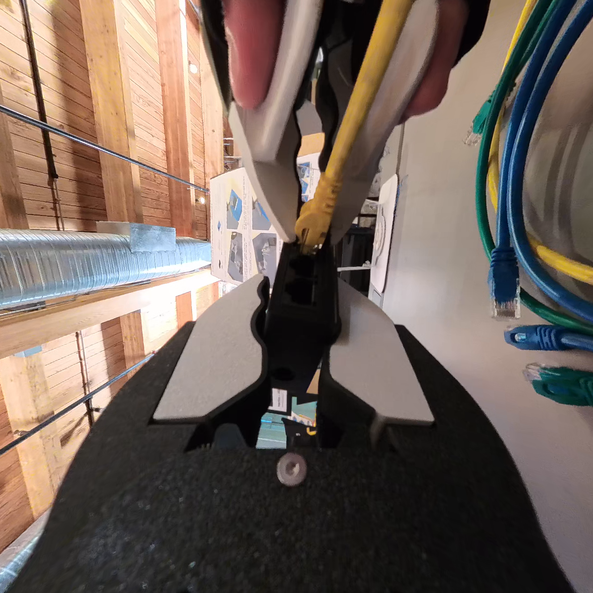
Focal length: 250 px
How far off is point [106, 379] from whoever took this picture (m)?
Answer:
3.154 m, roughly.
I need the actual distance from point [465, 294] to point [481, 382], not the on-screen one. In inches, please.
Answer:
Looks like 2.7 in.
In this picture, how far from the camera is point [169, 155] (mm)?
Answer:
I'd estimate 3947 mm.
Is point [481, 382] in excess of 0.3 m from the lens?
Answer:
No
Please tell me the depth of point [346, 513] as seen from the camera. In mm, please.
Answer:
Estimated at 43 mm.
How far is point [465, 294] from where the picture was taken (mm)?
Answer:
It's 206 mm away.
